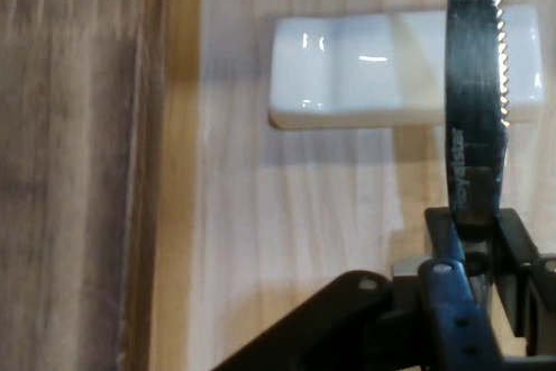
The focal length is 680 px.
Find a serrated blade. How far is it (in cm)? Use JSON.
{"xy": [475, 77], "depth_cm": 16.5}
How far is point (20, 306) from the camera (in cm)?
16.6
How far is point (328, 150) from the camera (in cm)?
27.8
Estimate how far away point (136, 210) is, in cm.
17.0
